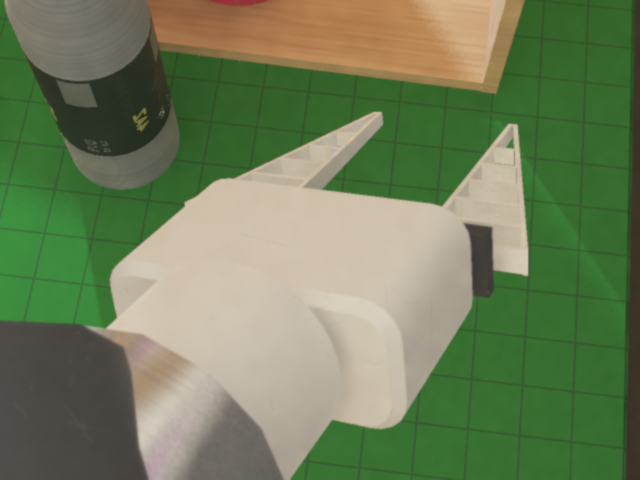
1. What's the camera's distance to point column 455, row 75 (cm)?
approximately 61.4cm
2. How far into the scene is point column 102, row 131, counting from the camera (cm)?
approximately 53.4cm
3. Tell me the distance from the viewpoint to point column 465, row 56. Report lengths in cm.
approximately 61.8cm
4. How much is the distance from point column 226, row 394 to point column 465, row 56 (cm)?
approximately 41.2cm
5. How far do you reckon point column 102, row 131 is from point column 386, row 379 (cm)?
approximately 28.9cm
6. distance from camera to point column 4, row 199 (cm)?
approximately 59.4cm
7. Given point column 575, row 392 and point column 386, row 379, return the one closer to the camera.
point column 386, row 379
